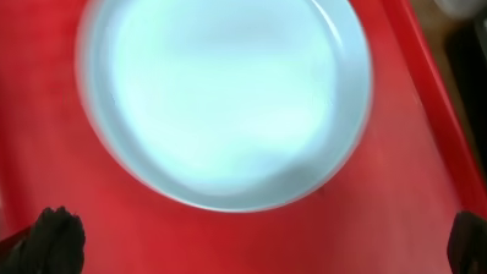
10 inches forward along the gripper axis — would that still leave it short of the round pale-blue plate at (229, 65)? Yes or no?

No.

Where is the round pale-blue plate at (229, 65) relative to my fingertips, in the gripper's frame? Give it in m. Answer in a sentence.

The gripper should go 0.024 meters left, 0.031 meters down and 0.180 meters forward.

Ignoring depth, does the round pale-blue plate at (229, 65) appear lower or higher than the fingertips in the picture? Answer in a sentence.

The round pale-blue plate at (229, 65) is higher in the picture.

